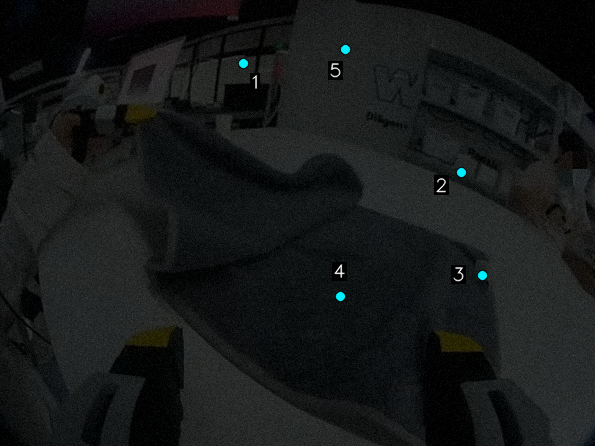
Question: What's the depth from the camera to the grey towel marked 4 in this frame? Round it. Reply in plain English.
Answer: Roughly 0.2m.

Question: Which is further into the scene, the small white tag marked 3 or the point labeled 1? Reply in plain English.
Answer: The point labeled 1 sits farther back.

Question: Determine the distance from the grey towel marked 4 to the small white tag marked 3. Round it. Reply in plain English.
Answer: Straight line: 0.2m.

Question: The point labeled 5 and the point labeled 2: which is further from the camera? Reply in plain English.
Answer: The point labeled 5 is further away.

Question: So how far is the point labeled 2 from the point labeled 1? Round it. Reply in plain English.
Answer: roughly 4.0m

